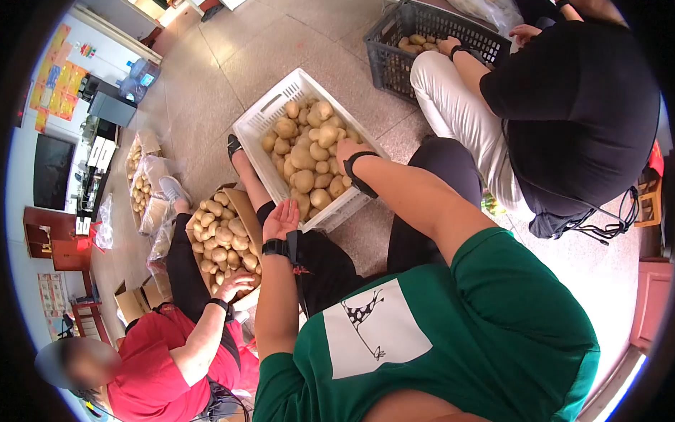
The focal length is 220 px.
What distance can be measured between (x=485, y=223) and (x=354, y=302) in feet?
0.709

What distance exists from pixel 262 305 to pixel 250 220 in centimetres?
40.6

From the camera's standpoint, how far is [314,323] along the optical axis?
305mm

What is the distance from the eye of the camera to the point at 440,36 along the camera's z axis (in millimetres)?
645

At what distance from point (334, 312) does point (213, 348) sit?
43.3 centimetres

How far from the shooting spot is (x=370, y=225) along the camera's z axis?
2.667 feet

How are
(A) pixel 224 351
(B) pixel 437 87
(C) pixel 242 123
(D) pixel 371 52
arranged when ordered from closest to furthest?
(B) pixel 437 87
(A) pixel 224 351
(D) pixel 371 52
(C) pixel 242 123

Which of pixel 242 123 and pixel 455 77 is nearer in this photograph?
pixel 455 77

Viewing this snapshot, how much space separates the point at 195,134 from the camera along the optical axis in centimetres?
116.5

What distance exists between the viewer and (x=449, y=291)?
223 mm

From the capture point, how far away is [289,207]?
592 millimetres

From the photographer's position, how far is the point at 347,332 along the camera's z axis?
10.34 inches

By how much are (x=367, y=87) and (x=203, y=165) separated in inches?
38.51

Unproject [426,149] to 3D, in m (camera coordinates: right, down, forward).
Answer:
(0.157, -0.108, 0.356)

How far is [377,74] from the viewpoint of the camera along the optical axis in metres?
0.758

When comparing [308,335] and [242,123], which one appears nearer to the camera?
[308,335]

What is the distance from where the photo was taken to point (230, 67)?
3.874ft

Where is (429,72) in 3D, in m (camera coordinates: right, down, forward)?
(0.225, -0.341, 0.432)

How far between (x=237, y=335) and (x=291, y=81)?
97.2 centimetres

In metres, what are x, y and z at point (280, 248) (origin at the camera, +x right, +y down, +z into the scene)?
(-0.124, 0.080, 0.464)

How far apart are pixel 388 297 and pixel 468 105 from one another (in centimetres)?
44.3

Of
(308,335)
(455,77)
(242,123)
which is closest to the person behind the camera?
(308,335)

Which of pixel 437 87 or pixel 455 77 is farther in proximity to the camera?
pixel 437 87
